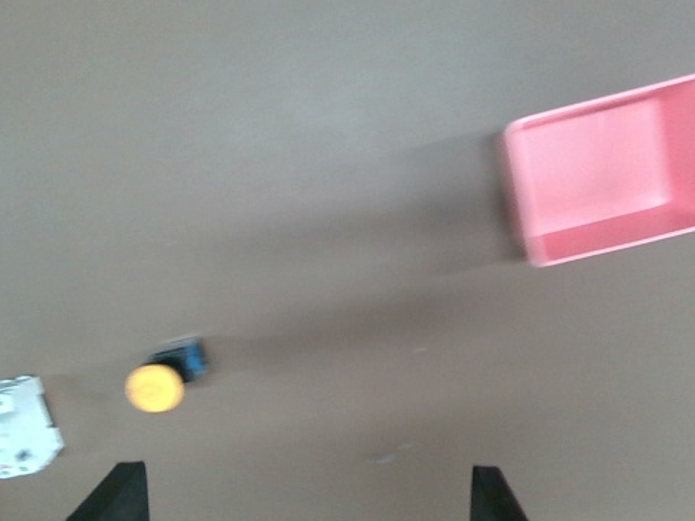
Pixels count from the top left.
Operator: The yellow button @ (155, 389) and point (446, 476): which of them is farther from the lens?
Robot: Point (446, 476)
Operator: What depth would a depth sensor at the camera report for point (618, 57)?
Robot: Around 445 mm
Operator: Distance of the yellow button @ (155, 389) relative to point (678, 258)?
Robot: Around 447 mm
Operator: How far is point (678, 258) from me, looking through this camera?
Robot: Around 471 mm
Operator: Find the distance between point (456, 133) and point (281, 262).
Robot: Around 184 mm
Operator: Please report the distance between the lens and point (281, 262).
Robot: Around 481 mm
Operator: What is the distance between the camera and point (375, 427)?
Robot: Around 504 mm
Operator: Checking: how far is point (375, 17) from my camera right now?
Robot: Around 445 mm
